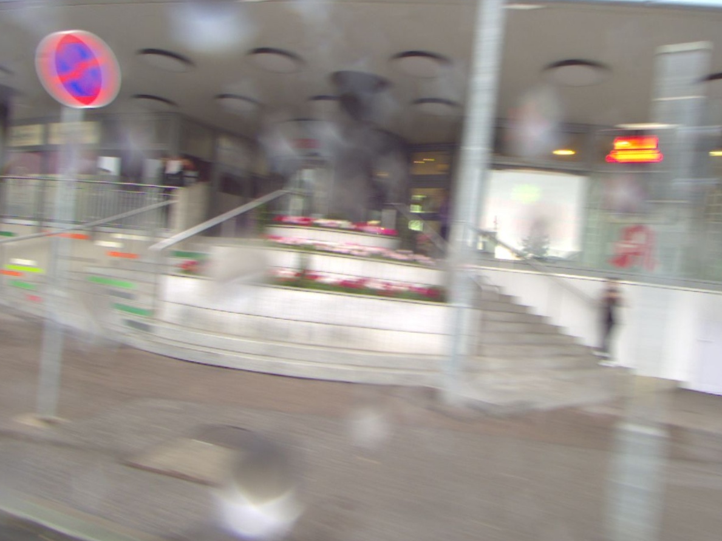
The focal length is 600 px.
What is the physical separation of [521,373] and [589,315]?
13.5 feet

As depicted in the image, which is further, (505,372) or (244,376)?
(505,372)

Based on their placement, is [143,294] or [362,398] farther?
[143,294]

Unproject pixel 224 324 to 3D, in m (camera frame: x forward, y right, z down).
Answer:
(8.72, -1.96, 0.76)

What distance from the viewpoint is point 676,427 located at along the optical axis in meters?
7.98

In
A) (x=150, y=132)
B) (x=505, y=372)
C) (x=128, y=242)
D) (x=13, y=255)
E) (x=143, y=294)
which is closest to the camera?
(x=150, y=132)

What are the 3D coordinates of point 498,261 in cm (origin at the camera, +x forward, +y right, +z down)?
(1286, 297, -19)

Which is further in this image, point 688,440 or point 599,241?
point 599,241

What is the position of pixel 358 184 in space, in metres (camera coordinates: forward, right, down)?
(11.38, -0.03, -1.53)

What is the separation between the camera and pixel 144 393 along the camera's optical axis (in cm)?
658

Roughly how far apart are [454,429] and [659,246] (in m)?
3.35

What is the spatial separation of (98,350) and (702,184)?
7549 millimetres

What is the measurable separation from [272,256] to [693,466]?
6.31m

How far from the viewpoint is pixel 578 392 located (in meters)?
8.91

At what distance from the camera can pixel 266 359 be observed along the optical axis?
316 inches

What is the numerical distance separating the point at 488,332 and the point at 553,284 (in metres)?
3.20

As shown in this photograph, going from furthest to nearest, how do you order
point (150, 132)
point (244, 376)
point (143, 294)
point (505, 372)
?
point (143, 294) > point (505, 372) > point (244, 376) > point (150, 132)

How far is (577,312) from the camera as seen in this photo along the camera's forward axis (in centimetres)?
1251

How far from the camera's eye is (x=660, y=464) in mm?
5995

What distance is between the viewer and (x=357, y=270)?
30.1 ft

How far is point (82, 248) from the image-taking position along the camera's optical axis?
14201 millimetres

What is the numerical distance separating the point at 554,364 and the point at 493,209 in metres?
3.88

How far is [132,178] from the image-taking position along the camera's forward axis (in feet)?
18.3
